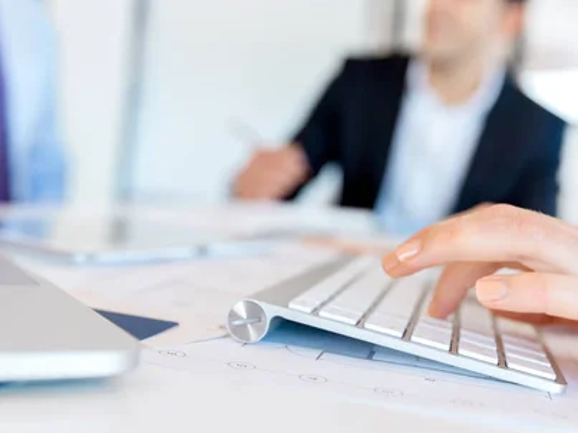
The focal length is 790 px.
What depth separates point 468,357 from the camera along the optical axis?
0.42 meters

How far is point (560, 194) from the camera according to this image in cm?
129

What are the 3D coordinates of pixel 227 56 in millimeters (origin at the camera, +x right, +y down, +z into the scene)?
(-396, -1027, 5067)

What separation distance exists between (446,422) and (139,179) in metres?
4.88

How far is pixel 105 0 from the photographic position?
475 centimetres

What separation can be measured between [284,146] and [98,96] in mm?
3357

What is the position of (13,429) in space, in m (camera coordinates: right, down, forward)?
(-0.09, 0.07, 0.27)

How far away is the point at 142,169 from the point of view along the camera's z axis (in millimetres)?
5087

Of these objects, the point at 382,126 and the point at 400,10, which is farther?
the point at 400,10

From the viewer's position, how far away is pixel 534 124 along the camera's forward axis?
5.44 feet

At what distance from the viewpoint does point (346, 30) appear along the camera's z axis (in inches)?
197

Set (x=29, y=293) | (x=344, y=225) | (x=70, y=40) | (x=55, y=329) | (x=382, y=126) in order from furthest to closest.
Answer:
1. (x=70, y=40)
2. (x=382, y=126)
3. (x=344, y=225)
4. (x=29, y=293)
5. (x=55, y=329)

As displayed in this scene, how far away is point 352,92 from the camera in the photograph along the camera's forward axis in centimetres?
201

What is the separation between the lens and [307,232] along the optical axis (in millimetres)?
1145

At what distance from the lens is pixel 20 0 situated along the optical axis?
1813 mm

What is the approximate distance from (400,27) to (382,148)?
317 cm

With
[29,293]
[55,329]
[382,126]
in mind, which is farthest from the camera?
[382,126]

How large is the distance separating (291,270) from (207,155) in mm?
4397

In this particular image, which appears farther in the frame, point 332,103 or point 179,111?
point 179,111

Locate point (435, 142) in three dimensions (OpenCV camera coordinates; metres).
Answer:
(0.36, -0.18, 1.95)

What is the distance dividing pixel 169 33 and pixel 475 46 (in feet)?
10.5

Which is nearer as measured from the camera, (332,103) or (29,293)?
(29,293)

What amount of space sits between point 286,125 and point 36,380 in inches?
190
